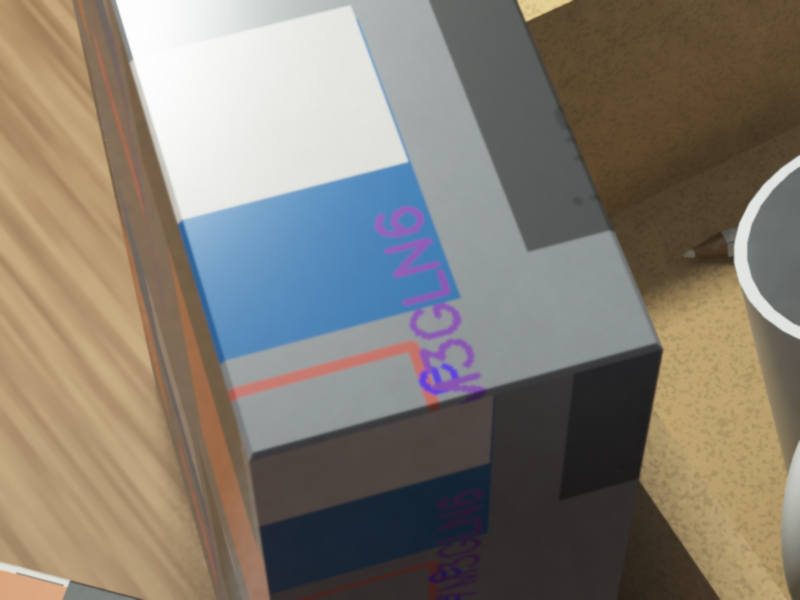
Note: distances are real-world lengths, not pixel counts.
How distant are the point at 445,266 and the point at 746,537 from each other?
13.01 inches

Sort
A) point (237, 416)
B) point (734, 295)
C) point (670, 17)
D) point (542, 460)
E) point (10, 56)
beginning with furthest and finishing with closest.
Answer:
1. point (10, 56)
2. point (734, 295)
3. point (670, 17)
4. point (542, 460)
5. point (237, 416)

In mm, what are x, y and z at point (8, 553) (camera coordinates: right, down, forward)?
(-109, 71, 617)

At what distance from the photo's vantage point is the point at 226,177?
12.29 inches

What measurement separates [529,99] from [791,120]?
377 millimetres

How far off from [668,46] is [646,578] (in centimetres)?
16.1

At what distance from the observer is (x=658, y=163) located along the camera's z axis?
65.8cm

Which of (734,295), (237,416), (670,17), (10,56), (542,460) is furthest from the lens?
(10,56)

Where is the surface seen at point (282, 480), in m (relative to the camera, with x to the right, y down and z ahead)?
(-0.016, 0.024, 0.297)

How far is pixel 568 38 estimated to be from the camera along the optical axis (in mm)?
577

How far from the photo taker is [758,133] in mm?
676

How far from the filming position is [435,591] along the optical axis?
34.5 centimetres

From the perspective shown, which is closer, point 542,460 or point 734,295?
point 542,460

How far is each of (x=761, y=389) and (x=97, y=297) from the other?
0.648 feet

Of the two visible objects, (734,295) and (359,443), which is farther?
(734,295)

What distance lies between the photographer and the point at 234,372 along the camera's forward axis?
0.30 meters

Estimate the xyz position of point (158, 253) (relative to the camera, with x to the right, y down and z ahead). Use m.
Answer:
(-0.043, -0.008, 0.396)

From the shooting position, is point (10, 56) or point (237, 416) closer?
point (237, 416)

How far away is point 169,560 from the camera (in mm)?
616

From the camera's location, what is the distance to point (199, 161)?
31.4 centimetres

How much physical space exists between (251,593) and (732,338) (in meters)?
0.29

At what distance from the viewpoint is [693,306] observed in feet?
2.14

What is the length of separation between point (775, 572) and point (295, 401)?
1.121 ft
